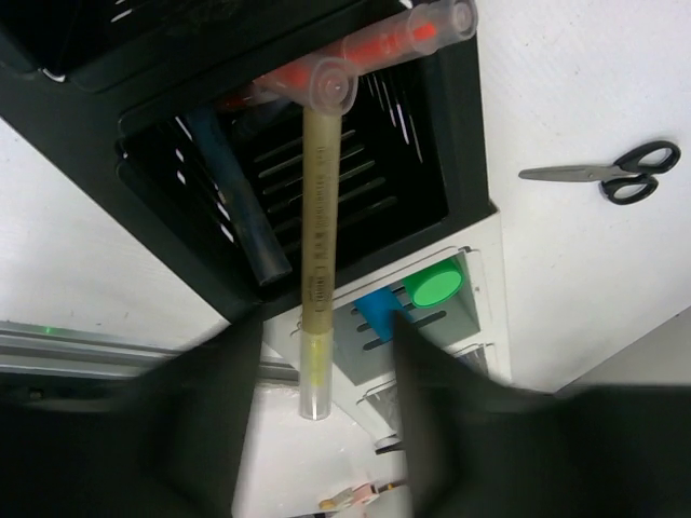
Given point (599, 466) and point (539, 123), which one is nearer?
point (599, 466)

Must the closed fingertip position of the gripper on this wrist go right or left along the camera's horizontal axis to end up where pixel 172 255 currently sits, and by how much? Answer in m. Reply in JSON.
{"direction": "left", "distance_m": 0.045}

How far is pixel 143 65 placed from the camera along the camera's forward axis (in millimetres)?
86

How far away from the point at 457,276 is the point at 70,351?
31.0cm

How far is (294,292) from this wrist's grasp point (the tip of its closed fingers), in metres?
0.015

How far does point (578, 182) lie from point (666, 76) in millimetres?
93

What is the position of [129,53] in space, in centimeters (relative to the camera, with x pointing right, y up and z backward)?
(-4.3, 4.3, -8.4)

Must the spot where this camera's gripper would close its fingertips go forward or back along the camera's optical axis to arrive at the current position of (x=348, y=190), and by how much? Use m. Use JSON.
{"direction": "forward", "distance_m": 0.024}

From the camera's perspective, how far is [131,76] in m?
0.087

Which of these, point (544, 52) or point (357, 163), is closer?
point (357, 163)

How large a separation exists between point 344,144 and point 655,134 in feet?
1.006

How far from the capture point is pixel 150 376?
0.279 ft

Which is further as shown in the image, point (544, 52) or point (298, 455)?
point (298, 455)

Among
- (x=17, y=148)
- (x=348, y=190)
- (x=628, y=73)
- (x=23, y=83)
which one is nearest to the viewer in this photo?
(x=23, y=83)

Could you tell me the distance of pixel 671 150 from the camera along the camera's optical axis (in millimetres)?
365

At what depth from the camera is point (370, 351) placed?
9.27 inches

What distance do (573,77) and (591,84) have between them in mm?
19

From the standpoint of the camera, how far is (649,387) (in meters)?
0.034

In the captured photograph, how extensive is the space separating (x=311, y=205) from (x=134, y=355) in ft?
0.995

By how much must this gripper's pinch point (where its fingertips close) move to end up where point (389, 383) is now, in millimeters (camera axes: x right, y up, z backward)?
(32, -49, -86)

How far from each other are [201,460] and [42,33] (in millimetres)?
90

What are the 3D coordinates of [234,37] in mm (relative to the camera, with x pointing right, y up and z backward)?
(-22, 48, -87)

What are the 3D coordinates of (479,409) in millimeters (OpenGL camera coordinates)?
(20, -21, -61)

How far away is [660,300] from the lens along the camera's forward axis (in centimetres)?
61.4

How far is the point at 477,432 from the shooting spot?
5.0 cm

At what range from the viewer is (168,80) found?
0.090 meters

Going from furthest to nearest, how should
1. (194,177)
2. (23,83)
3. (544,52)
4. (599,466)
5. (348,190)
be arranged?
(544,52) > (348,190) > (194,177) > (23,83) > (599,466)
